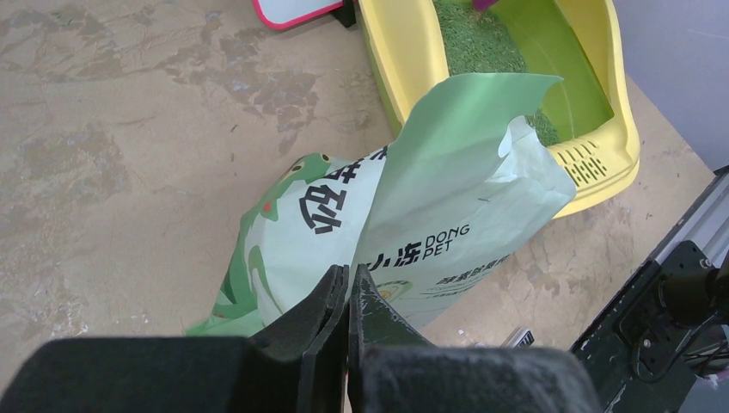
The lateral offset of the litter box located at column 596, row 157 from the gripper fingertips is 9.9 inches to the right.
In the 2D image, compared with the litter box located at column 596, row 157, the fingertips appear lower.
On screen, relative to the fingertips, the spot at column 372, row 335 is lower.
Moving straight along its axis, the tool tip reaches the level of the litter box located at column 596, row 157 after 8.9 inches.
